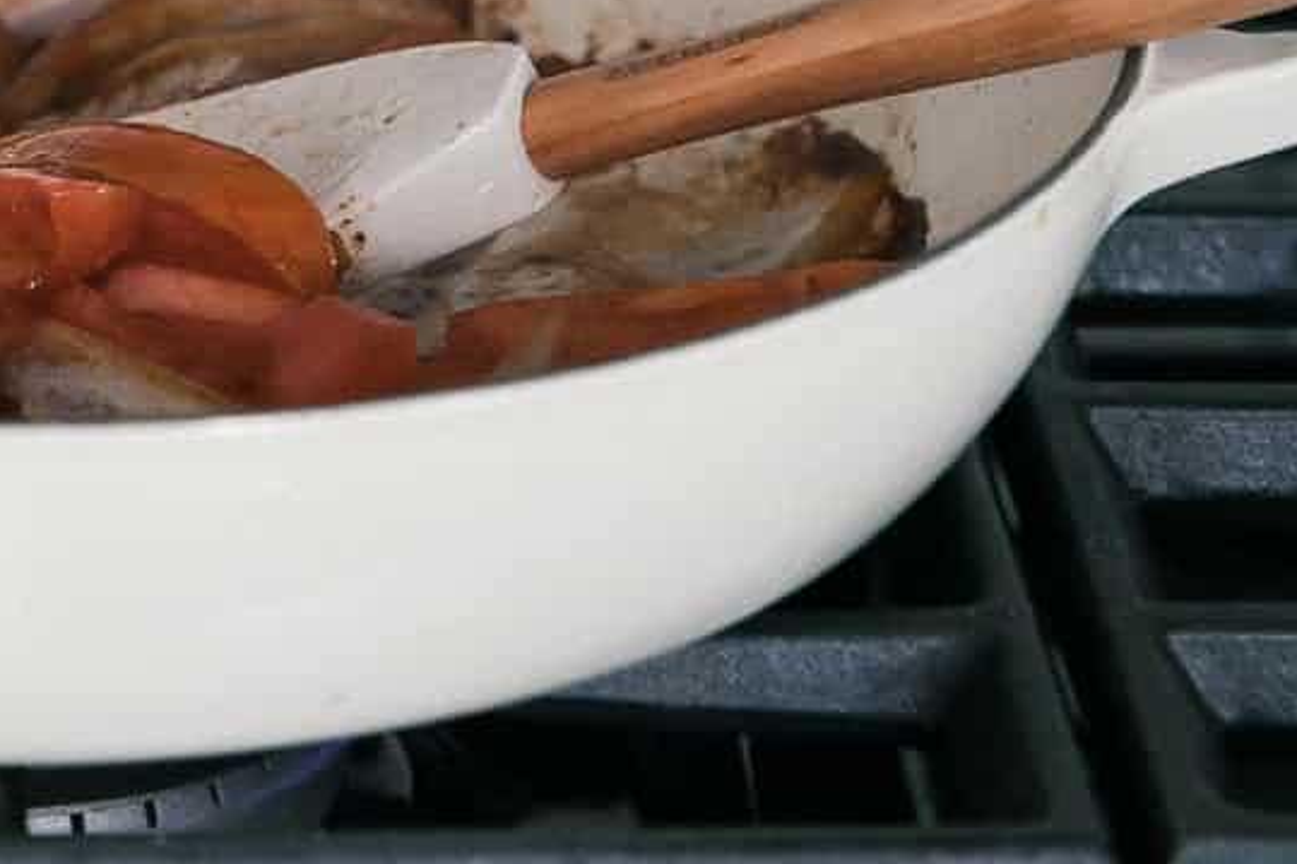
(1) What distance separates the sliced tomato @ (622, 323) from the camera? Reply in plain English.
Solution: Seen from the camera, the sliced tomato @ (622, 323) lies at a depth of 1.006 m.
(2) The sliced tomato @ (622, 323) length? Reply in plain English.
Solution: Physically, the sliced tomato @ (622, 323) is about 0.064 m in length.
